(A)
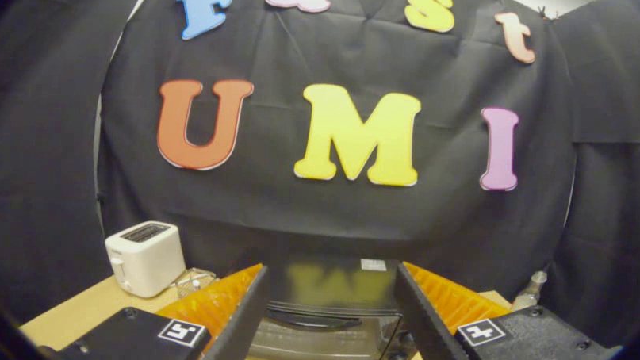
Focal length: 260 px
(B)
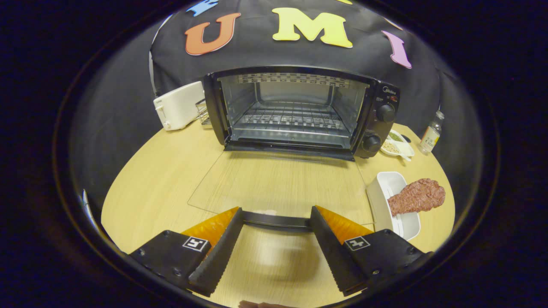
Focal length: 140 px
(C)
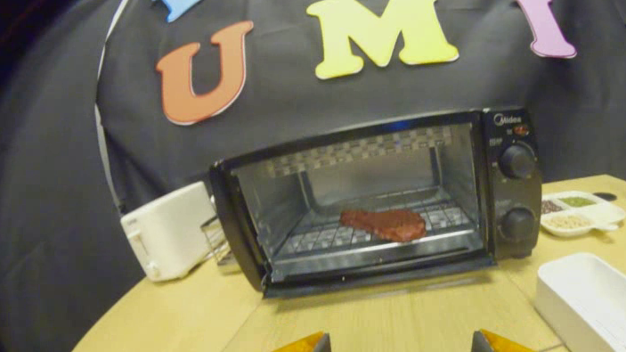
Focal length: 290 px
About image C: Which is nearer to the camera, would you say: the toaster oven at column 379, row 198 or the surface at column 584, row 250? The surface at column 584, row 250, by the look of it.
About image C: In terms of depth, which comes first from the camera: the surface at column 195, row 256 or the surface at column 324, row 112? the surface at column 195, row 256
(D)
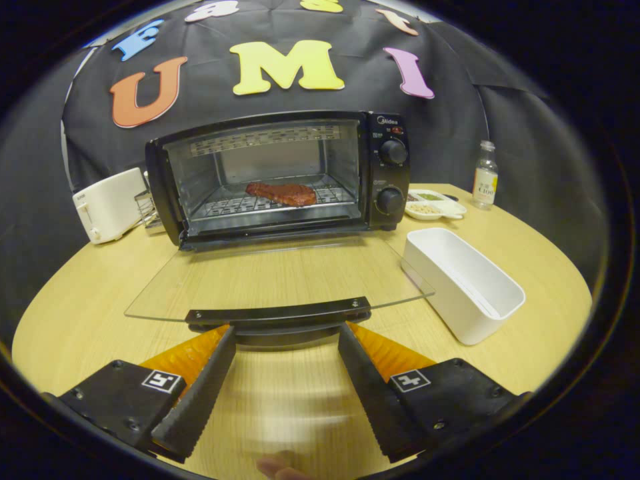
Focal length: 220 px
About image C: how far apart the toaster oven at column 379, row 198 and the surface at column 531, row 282 Roughly 301 mm in a straight line.
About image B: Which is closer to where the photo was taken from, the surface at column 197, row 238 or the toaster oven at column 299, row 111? The surface at column 197, row 238, it seems.
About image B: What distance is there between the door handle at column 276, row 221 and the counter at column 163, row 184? Close to 270 mm.
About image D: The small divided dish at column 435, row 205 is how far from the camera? 396 mm or so.
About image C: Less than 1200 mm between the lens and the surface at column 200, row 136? yep
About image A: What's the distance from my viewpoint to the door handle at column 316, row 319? 305 mm, roughly.
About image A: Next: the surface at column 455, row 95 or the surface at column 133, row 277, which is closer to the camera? The surface at column 133, row 277 is nearer.
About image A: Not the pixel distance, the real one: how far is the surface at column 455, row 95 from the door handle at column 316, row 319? Approximately 794 mm.
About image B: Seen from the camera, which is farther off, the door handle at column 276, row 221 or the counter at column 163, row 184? That's the counter.
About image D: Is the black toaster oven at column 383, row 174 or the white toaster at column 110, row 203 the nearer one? The closer one is the black toaster oven.
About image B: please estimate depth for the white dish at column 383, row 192 Maybe 156 mm.
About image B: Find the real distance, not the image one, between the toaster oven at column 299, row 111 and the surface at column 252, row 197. They're about 305 mm apart.
